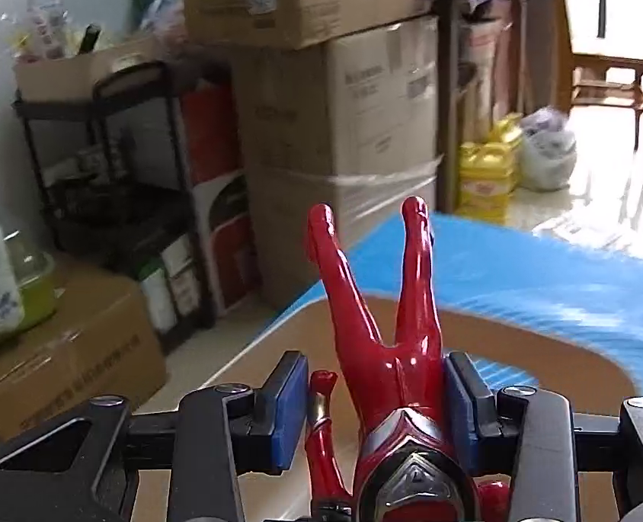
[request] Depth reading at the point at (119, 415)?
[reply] Approximately 9 cm.
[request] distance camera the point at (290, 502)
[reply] Depth: 34 cm.
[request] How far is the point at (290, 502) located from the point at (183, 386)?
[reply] approx 83 cm
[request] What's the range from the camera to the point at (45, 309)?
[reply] Estimated at 94 cm.
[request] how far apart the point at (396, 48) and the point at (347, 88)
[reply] Close to 18 cm.
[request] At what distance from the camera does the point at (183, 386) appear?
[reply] The point at (183, 386) sits about 112 cm away.
